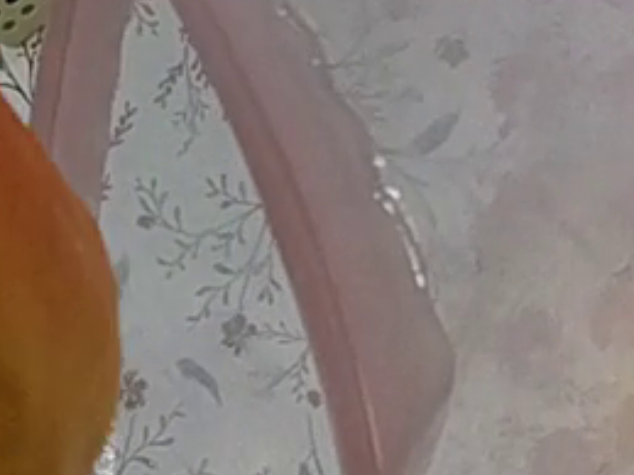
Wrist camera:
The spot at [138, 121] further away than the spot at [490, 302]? Yes
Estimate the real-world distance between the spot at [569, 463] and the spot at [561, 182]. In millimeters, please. About 114 millimetres
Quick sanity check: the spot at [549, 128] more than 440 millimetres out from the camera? No
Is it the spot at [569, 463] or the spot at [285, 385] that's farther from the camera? The spot at [285, 385]
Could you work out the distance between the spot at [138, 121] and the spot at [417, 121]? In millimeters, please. About 166 millimetres
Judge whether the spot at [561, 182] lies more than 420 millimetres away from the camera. No
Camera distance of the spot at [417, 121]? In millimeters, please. About 339 millimetres
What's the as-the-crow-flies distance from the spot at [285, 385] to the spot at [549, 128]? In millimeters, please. About 164 millimetres
